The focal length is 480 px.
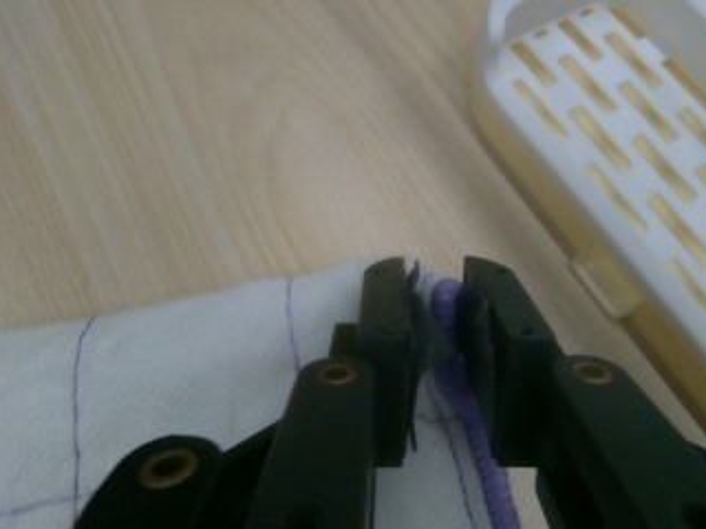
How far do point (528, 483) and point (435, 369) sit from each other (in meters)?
0.03

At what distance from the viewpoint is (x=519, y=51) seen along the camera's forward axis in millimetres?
130

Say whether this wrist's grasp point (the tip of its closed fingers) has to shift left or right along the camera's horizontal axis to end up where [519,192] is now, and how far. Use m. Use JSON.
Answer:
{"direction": "right", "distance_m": 0.029}

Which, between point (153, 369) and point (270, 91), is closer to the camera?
point (153, 369)

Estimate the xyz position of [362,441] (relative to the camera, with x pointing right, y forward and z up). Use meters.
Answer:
(0.001, 0.054, -0.020)

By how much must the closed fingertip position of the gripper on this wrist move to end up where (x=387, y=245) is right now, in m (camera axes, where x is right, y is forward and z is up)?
(-0.008, 0.014, 0.011)

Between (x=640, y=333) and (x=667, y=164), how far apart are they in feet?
0.15

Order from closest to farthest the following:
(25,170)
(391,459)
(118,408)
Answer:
(391,459) < (118,408) < (25,170)

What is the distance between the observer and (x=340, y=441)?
0.05 m

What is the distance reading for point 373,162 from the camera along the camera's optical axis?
134mm

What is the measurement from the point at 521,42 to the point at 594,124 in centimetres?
3.1

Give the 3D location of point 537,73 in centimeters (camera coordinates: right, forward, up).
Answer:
(5.1, 12.9, 5.3)

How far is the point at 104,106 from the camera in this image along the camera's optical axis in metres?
0.14

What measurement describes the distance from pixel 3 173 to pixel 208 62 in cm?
6.2

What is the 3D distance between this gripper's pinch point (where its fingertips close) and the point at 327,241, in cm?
3.1

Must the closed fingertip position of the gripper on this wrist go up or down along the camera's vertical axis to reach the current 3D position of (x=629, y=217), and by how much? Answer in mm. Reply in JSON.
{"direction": "up", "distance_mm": 18}

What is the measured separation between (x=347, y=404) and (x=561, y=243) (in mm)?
88

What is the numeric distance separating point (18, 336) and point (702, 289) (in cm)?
16.3

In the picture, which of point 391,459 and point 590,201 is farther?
point 590,201

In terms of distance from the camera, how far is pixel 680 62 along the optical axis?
13.0 cm

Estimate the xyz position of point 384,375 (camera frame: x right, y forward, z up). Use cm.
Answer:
(0.5, 7.1, -1.6)

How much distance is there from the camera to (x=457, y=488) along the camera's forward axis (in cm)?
8.5

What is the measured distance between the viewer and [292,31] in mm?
149

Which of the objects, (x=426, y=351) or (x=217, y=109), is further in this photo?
(x=217, y=109)

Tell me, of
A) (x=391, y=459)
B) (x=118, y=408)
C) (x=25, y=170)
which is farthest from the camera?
(x=25, y=170)

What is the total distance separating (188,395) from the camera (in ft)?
0.37

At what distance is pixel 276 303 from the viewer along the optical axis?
120 mm
